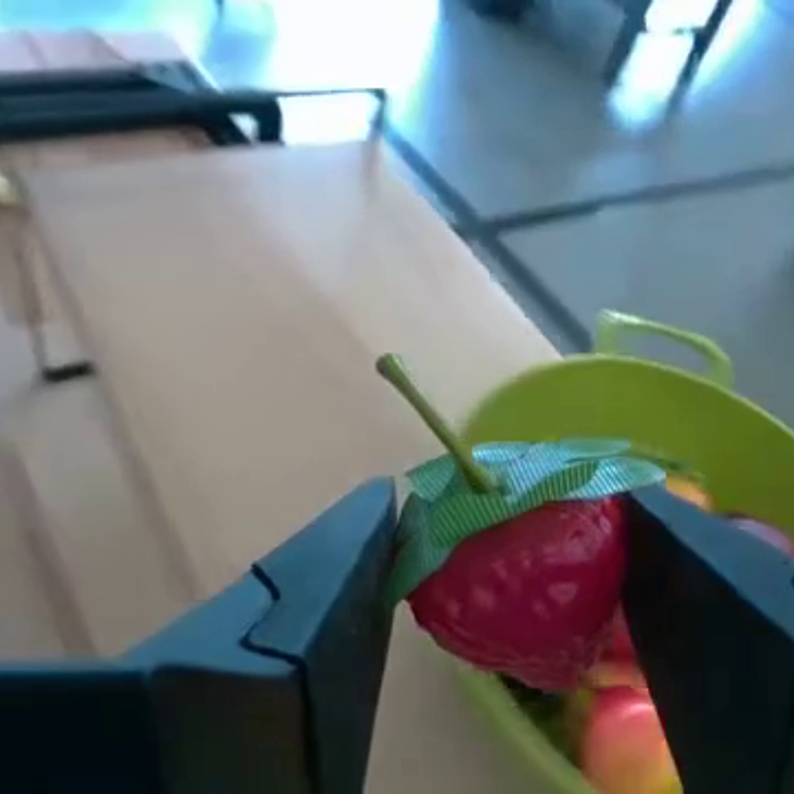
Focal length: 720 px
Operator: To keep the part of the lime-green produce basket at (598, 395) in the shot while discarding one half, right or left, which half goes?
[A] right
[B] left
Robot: [B] left
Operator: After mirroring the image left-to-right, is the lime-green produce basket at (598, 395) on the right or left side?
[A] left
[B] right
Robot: [A] left
